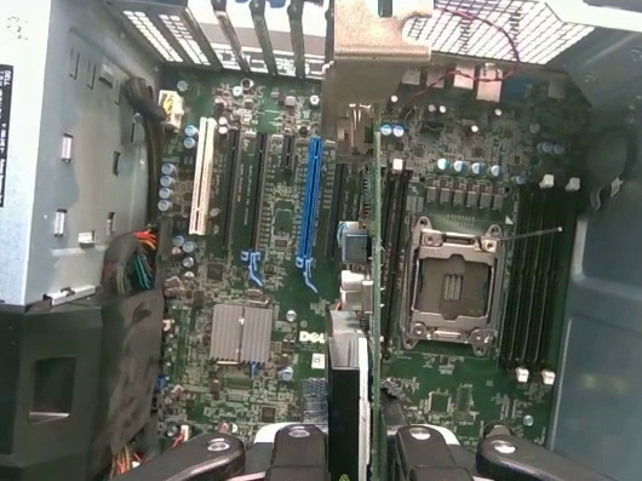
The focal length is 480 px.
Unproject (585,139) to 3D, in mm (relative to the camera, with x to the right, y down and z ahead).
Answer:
(204, -77, 362)

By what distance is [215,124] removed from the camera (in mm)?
353

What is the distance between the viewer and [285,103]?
0.361 metres

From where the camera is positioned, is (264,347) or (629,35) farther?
(264,347)

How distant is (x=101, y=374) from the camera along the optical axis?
255 millimetres

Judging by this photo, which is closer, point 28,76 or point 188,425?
point 28,76

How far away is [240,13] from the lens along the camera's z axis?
0.852 ft

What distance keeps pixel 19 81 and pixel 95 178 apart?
71mm

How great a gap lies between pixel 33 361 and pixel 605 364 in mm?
339

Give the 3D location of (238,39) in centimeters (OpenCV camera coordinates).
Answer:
(-5.1, -12.5, 29.7)

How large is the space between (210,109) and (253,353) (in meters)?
0.187

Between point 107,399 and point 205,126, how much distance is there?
0.195 meters

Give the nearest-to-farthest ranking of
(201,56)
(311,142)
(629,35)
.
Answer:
(629,35) < (201,56) < (311,142)

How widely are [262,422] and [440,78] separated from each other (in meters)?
0.293

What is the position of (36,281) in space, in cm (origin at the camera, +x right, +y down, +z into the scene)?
(-13.6, 2.0, 22.9)

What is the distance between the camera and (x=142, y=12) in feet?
0.874

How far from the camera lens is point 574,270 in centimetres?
36.5

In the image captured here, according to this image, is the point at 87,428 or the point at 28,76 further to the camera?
the point at 87,428

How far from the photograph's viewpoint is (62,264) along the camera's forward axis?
250 millimetres

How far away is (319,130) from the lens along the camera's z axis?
0.363 meters

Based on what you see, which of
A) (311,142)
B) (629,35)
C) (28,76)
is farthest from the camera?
(311,142)

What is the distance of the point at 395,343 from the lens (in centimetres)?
36.8

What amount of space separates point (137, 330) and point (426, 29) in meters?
0.257
